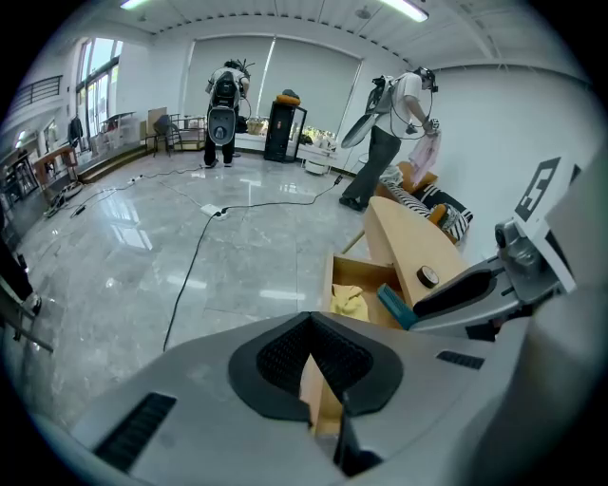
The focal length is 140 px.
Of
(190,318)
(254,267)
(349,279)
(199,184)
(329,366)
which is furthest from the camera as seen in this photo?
(199,184)

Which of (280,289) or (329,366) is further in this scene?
(280,289)

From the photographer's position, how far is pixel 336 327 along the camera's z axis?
0.254ft

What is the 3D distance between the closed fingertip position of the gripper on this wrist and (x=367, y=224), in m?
0.564

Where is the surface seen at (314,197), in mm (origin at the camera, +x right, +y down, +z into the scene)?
(82, -499, 1552)

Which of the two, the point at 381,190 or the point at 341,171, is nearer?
the point at 381,190

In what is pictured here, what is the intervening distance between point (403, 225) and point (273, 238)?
2.354 ft

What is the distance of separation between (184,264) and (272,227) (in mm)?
582

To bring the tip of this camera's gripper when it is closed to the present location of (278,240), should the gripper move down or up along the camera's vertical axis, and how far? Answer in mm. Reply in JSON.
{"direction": "up", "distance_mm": 66}

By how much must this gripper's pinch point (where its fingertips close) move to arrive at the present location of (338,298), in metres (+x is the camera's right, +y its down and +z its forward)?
(0.065, 0.078, 0.209)

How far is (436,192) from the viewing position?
144.4 centimetres

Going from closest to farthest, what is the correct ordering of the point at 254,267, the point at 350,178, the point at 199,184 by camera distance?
the point at 254,267 < the point at 199,184 < the point at 350,178

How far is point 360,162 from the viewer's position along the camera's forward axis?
269.3 cm

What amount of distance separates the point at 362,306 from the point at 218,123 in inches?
84.21

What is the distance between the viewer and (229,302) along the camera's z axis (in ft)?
1.780

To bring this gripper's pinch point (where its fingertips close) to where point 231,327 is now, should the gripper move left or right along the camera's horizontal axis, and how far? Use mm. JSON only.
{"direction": "left", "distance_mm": 304}

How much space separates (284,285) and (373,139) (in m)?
1.500

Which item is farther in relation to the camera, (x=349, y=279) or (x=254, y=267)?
(x=254, y=267)

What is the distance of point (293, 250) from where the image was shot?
87.3 centimetres

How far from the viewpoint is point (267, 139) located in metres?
2.149

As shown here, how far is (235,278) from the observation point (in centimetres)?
63.3

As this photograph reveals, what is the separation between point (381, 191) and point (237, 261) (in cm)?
190.7

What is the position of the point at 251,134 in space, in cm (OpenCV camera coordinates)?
(-113.1, -218.5, 237.5)

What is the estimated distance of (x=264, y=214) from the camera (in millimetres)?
1069

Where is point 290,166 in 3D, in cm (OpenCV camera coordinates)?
(-30.6, -134.7, 235.1)

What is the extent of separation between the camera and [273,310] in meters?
0.572

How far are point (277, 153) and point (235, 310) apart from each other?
264.6 centimetres
